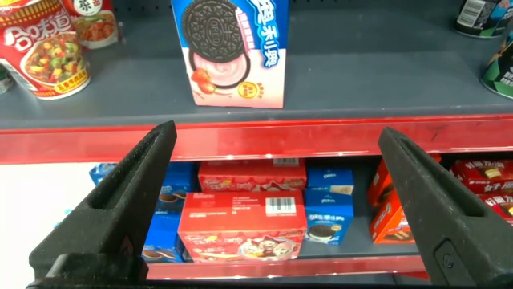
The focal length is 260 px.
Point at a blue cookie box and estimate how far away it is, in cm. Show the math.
Position in the image: (228, 48)
Edge pixels: (183, 54), (285, 54)
Size in pixels = 285 − 183 = 102 px
Real size ≈ 8.8 cm
Distance from the camera = focal length × real size ÷ size in pixels = 260 × 8.8 ÷ 102 = 22.4 cm
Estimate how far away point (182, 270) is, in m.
0.57
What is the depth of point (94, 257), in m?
0.07
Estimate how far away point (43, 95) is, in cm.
28.2
